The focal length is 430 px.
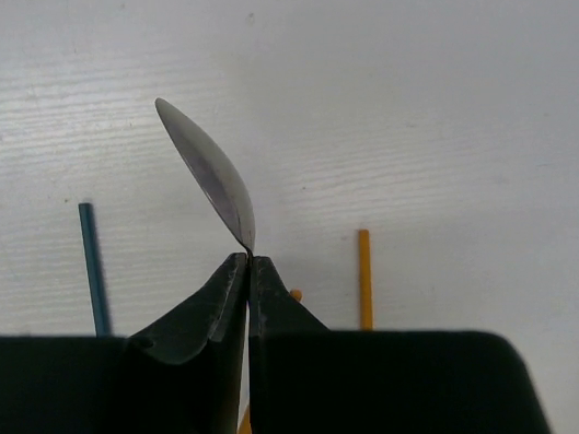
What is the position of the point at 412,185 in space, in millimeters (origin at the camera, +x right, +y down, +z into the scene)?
(55, -14, 195)

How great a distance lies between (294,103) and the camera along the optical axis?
18.5cm

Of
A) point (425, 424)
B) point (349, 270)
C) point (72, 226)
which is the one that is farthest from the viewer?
point (349, 270)

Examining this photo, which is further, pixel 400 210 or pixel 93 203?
pixel 400 210

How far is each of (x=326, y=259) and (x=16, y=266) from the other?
0.130 m

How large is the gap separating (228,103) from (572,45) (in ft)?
0.537

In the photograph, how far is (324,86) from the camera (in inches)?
7.35

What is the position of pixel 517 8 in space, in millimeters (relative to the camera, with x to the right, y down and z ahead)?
(104, -96, 200)

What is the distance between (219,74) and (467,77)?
112mm

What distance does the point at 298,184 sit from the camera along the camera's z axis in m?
0.187

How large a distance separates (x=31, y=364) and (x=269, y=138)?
15.9cm

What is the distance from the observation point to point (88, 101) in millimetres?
170

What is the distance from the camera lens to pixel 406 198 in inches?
7.69

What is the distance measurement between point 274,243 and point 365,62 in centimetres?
8.9

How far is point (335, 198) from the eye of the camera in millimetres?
190

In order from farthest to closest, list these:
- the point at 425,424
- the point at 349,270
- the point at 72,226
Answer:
the point at 349,270
the point at 72,226
the point at 425,424

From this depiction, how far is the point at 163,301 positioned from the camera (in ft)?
0.589

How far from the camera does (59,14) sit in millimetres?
167

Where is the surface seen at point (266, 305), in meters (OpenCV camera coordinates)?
(-0.005, 0.020, 0.096)

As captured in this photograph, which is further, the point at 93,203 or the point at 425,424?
the point at 93,203

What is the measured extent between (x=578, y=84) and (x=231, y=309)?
20.4cm

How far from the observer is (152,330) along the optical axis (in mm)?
82
